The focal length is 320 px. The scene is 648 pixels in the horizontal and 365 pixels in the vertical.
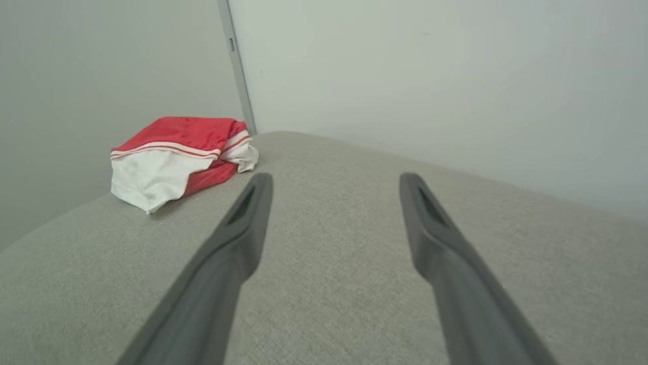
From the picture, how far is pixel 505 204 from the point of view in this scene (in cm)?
34.2

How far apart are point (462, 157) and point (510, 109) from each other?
4.69 inches

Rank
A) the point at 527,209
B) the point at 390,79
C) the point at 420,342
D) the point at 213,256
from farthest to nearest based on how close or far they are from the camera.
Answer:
the point at 390,79, the point at 527,209, the point at 420,342, the point at 213,256

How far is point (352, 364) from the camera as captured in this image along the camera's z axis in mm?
206

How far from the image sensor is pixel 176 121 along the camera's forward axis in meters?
0.481

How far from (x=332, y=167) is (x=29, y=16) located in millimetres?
678

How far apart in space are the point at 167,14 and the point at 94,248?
0.659 metres

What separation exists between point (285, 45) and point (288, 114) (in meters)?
0.187

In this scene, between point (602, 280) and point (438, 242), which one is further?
point (602, 280)

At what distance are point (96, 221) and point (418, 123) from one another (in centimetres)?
53.5

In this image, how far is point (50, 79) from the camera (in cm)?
65.3

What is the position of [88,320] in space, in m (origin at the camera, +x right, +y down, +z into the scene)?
(-0.197, 0.116, 0.273)

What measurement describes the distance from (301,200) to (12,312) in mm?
294

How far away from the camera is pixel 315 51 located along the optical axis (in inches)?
28.49

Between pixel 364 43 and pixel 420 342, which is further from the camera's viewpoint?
pixel 364 43

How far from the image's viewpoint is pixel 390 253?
28.5 centimetres

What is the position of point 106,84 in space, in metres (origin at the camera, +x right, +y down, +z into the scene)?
(-0.501, -0.225, 0.726)

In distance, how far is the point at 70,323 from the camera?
272 millimetres

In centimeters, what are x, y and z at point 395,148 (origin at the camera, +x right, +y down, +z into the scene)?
(15.2, -7.1, 67.0)

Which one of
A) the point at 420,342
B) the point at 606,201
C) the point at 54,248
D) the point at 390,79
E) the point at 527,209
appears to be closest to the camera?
the point at 420,342

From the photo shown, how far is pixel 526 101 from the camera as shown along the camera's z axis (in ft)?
1.510

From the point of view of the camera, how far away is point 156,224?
0.375m

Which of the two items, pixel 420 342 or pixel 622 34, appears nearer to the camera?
pixel 420 342
